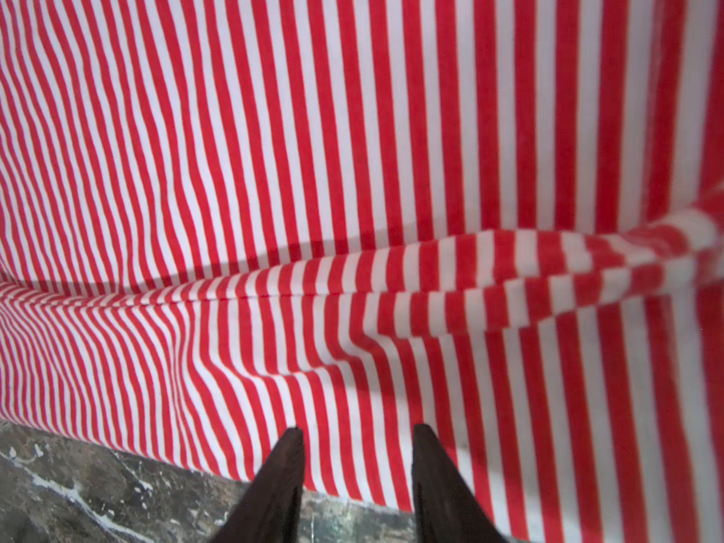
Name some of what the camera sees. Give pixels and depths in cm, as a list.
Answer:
- cloth [347, 140]: 9.9 cm

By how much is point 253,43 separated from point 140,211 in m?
0.084

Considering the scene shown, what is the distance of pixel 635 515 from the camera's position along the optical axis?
0.095m

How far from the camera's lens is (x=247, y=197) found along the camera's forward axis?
115 mm

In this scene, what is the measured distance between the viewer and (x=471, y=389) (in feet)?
0.336

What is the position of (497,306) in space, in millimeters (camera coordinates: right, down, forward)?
(41, 10, 92)

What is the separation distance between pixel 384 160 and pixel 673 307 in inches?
3.43

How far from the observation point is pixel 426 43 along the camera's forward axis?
86mm

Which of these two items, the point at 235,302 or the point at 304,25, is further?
the point at 235,302

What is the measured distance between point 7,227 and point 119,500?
166 mm

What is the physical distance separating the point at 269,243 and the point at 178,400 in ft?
0.305

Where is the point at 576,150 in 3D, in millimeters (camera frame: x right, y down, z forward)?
(57, -30, 81)

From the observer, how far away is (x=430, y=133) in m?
0.091

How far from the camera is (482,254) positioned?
91 mm

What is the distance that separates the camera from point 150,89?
117 mm

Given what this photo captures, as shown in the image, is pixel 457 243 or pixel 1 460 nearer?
pixel 457 243

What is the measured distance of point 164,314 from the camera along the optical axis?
13.8cm

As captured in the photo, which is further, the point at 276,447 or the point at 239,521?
the point at 276,447
